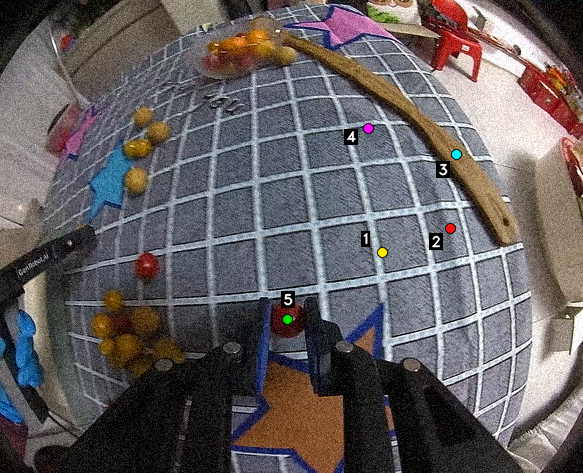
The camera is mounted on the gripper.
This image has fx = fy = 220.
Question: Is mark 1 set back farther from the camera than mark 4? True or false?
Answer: false

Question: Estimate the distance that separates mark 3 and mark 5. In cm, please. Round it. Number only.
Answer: 18

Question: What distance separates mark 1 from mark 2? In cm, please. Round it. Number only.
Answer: 6

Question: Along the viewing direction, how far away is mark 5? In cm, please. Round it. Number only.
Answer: 11

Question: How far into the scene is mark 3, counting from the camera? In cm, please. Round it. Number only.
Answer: 14

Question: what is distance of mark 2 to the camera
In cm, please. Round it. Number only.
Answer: 13

